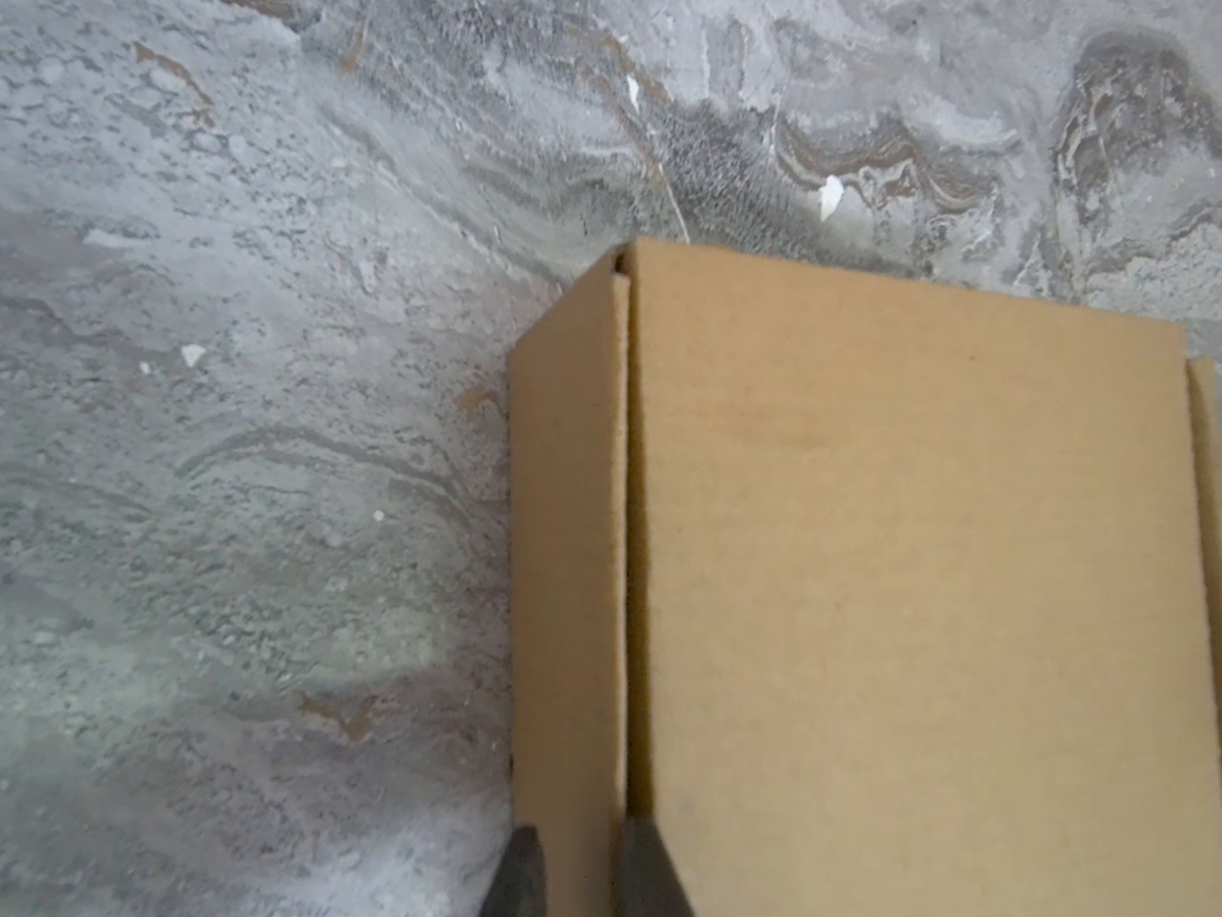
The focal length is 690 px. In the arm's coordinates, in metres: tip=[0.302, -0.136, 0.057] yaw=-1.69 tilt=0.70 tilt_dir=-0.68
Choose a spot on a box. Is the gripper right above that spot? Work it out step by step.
Box: pixel (870, 503)
Going straight down, the gripper lands at: (475, 768)
Gap right in the picture ≈ 0.051 m
Gap up in the picture ≈ 0.047 m
Picture right, in the arm's axes = (cos(yaw), sin(yaw)) = (cos(-1.69), sin(-1.69)) = (-0.119, -0.993)
Picture up, in the arm's axes = (-sin(yaw), cos(yaw)) = (0.993, -0.119)
Move = gap right × picture right + gap up × picture up = 0.051 × (-0.119, -0.993) + 0.047 × (0.993, -0.119) = (0.041, -0.056) m
Goal = tip + move = (0.302, -0.136) + (0.041, -0.056) = (0.343, -0.192) m
Distance to move = √(0.041² + (-0.056)²) = 0.069 m
Lined up (within 0.02 m)? 0.069 ≥ 0.02, so no
